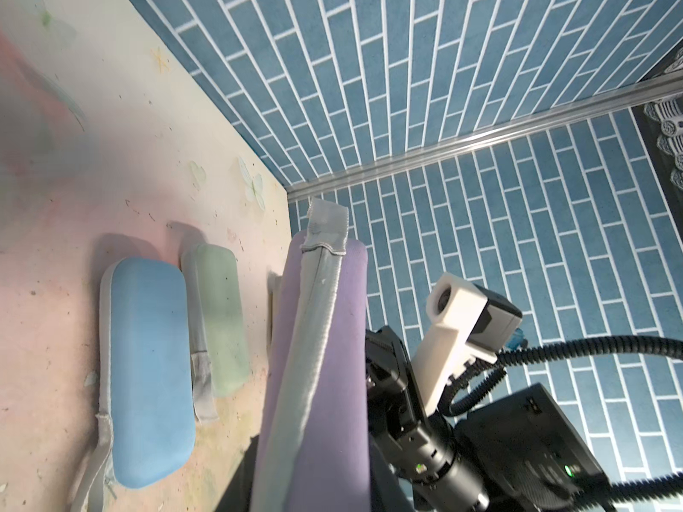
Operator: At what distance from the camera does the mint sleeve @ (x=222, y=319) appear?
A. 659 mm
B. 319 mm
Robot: B
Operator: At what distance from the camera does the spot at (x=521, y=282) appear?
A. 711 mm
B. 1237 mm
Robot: A
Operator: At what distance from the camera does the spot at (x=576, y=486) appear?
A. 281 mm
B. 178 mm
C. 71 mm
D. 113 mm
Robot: B
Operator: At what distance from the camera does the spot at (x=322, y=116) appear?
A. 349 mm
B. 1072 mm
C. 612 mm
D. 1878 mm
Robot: C
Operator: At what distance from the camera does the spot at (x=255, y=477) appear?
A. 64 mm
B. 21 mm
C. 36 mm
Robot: A
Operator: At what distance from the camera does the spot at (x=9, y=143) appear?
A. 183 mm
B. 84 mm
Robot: A
